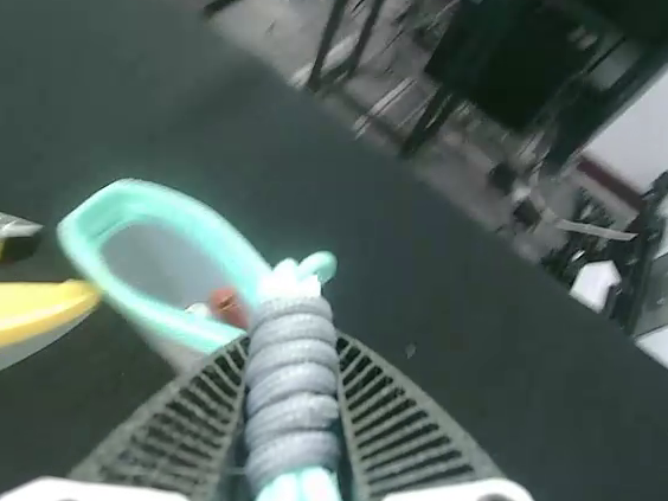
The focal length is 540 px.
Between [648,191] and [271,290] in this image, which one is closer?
[271,290]

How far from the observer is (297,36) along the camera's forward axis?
6.070 feet

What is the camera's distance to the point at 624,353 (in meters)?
0.495

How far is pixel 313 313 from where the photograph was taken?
113 mm

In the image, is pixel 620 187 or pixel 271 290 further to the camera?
pixel 620 187

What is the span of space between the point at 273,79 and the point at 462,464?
50.7cm

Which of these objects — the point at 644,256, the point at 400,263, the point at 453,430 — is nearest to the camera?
the point at 453,430

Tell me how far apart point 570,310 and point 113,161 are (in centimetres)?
42.4

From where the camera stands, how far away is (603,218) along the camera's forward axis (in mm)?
1877

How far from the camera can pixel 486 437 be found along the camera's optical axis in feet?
1.360

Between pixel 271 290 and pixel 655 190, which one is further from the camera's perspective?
pixel 655 190

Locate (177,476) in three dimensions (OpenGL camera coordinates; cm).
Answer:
(-2.4, -3.5, -8.2)

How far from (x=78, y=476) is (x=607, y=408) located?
475 millimetres

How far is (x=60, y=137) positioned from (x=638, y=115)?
1806 millimetres

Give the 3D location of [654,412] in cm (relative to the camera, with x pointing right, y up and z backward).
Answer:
(27.8, -14.1, -47.2)

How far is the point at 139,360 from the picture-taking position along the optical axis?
366 millimetres

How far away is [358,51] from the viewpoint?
5.815ft

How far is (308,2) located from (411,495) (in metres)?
2.102

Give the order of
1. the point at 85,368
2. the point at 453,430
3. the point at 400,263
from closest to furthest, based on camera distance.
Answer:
the point at 453,430
the point at 85,368
the point at 400,263

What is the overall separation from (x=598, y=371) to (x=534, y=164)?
1515 millimetres

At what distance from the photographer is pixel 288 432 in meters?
0.096

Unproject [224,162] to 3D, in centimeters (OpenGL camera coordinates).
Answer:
(-9.7, 7.7, -47.3)

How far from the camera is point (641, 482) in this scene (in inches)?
17.09
